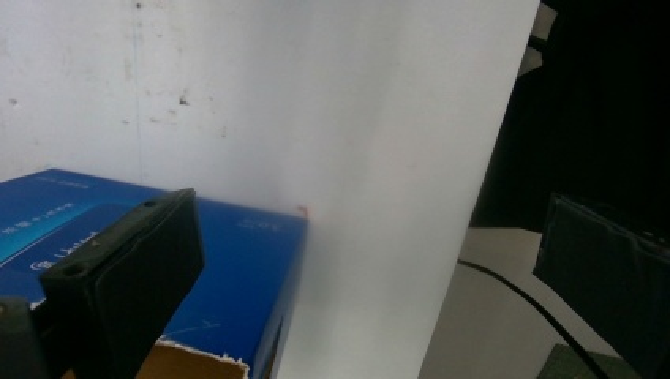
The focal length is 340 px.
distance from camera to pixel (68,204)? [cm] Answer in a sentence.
The distance from the camera to pixel (68,204) comes out to 25.7 centimeters.
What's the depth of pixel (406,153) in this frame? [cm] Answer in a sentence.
From the viewpoint of this photo, pixel (406,153) is 28.4 centimeters away.
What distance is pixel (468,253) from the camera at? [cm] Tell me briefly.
By my estimate, pixel (468,253) is 104.4 centimeters from the camera.
